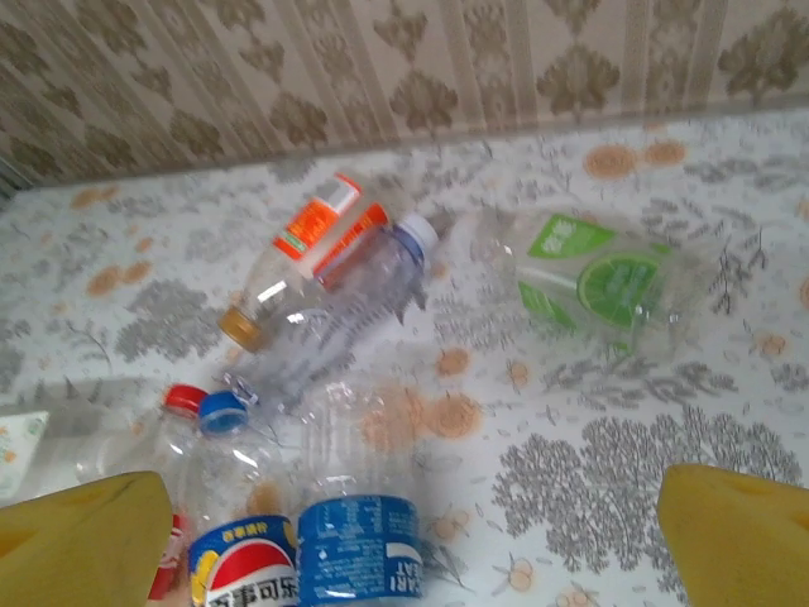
If the plastic bottles at [335, 234] were moved to the opposite side of the gripper, would it then be to the left of the gripper from the camera's view?
No
Does a push to the right in the image carry the green-labelled bottle at [588, 281] away from or toward the plastic bottles at [335, 234]?
Away from
Which way should the gripper drift, right or left, to steer clear of the green-labelled bottle at [588, 281]?
Left
